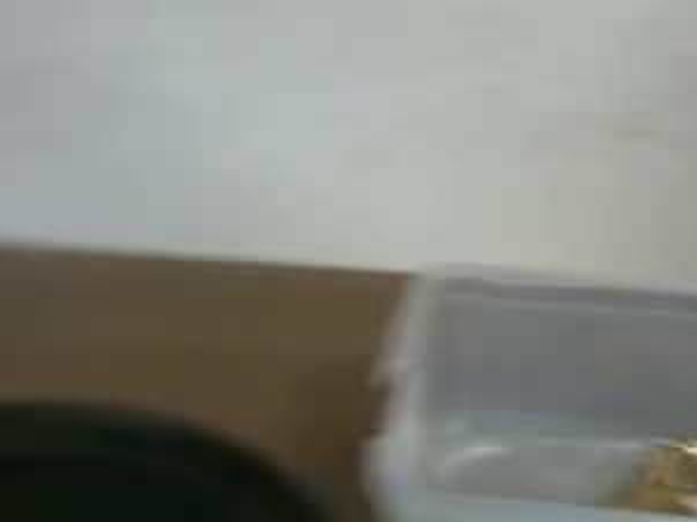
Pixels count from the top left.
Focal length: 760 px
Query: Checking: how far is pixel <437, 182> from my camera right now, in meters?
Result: I'd say 0.610 meters.
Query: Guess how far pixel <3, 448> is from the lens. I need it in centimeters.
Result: 41.5 centimeters.
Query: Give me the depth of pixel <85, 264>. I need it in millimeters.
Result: I'd estimate 651 millimeters.
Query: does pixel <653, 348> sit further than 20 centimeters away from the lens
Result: yes
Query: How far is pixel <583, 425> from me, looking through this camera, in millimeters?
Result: Estimated at 407 millimeters.
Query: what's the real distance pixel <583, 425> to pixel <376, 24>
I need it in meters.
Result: That's roughly 0.331 meters.
